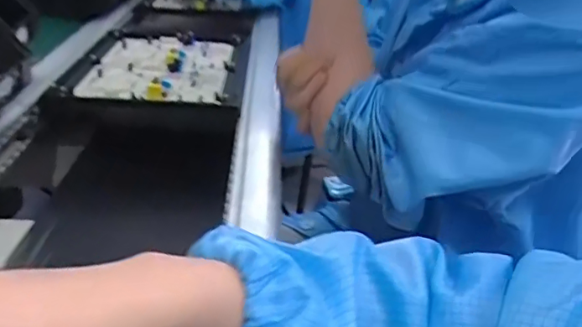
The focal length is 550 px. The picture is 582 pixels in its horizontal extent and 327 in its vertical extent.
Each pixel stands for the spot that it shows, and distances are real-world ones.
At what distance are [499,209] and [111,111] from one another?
0.52 meters

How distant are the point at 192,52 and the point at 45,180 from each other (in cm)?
32.1

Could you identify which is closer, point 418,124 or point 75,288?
point 75,288

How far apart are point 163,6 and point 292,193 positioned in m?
0.67

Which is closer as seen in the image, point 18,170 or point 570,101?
point 570,101

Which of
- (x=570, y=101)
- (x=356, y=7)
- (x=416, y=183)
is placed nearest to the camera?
(x=570, y=101)

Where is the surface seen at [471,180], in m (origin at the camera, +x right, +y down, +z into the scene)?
(0.152, 0.014, 0.458)

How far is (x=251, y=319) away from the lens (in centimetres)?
26.8

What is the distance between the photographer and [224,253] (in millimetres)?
292

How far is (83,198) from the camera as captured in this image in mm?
860

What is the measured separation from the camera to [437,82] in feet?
1.58

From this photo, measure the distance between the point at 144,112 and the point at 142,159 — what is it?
0.283 ft

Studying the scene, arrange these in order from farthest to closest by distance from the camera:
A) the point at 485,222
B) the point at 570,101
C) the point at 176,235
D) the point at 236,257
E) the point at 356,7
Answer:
the point at 176,235
the point at 356,7
the point at 485,222
the point at 570,101
the point at 236,257

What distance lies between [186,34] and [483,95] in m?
0.62

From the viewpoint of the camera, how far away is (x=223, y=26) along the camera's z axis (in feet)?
4.02

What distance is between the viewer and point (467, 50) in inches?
18.89

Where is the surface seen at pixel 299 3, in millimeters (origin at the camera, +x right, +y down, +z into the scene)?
(18, -335, 1144)

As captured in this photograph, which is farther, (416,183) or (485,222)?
(485,222)

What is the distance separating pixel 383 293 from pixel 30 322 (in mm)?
185

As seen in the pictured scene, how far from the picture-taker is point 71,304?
0.23 metres

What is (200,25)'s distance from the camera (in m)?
1.21

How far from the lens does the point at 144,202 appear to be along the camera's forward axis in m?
0.85

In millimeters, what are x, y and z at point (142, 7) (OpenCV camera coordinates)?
(-314, -332, 1159)
